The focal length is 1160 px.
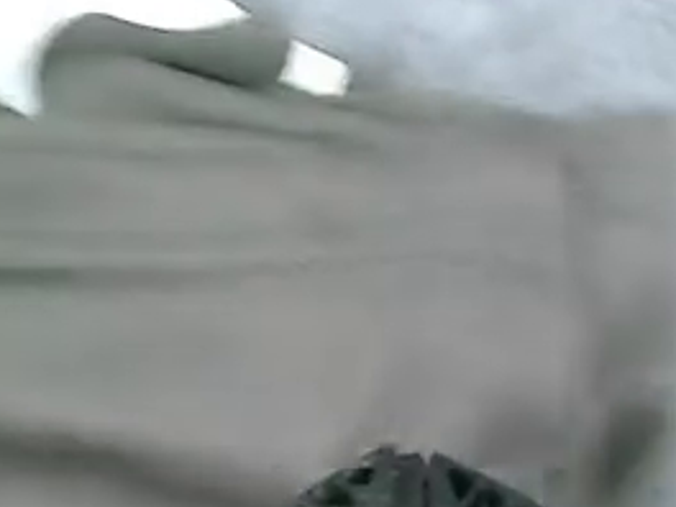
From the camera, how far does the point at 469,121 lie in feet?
0.67

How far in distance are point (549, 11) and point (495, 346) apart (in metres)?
0.06

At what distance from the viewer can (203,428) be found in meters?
0.20

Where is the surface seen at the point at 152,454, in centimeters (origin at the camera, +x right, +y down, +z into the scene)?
(-3.1, 3.4, 20.1)

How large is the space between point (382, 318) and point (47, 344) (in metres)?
0.06

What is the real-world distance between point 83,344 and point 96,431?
1.5 centimetres

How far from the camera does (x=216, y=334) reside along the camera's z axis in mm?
201

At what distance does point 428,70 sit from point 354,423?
0.206 feet

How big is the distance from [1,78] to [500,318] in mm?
91

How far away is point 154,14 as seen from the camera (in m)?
0.20

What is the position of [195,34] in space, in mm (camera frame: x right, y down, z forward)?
(-23, -36, 202)

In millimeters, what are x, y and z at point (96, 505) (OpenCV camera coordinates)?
(-40, 42, 201)

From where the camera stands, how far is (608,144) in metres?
0.21

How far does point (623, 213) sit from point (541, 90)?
2.6 centimetres

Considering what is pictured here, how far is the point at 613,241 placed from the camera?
205 millimetres

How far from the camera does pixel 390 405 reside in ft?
0.66

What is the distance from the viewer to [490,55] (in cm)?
20.5

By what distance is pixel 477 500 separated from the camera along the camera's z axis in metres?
0.12
